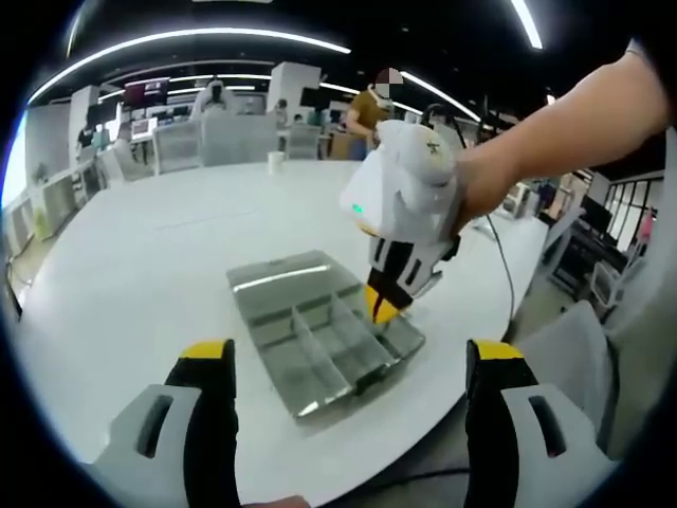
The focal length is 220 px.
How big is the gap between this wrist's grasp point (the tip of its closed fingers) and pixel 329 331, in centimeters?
16.4

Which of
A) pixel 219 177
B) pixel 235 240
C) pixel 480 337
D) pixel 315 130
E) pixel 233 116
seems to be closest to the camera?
pixel 480 337

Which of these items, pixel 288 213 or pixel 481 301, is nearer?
pixel 481 301

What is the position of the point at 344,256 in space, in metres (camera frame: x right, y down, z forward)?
(-0.007, 0.019, 0.428)

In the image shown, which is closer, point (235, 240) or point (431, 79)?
point (235, 240)

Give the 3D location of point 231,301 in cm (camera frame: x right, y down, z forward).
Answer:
(-16.8, 7.8, 28.5)

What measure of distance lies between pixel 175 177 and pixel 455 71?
190.68 inches

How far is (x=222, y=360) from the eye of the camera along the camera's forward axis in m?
0.078

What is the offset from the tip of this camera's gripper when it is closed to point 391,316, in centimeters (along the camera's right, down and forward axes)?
(4.6, 1.9, 8.8)

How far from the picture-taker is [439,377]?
23.2 cm

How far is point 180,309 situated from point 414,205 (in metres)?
0.323

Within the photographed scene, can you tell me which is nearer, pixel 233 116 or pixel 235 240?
pixel 235 240

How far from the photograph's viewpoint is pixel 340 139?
3.895m

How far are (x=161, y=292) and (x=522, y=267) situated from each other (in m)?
0.854

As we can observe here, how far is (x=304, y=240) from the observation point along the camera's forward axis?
45.4 cm

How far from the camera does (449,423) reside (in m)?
0.185

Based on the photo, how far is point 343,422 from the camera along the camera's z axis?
175 mm

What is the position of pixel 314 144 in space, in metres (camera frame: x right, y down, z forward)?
(-0.454, -1.384, 2.804)

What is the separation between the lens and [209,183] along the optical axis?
687 millimetres

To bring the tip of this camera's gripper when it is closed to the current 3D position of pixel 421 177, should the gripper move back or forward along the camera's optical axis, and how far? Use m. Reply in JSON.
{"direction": "back", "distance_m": 0.019}

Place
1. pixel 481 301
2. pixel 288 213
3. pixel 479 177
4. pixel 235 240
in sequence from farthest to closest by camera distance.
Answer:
pixel 288 213 > pixel 235 240 > pixel 481 301 > pixel 479 177

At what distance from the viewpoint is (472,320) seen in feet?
1.071

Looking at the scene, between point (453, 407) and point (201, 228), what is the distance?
569 mm

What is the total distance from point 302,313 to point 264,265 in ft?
0.380

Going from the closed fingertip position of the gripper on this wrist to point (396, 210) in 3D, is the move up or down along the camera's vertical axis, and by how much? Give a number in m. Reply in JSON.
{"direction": "up", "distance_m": 0.072}

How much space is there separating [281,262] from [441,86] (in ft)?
17.279

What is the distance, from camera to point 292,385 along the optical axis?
20.2cm
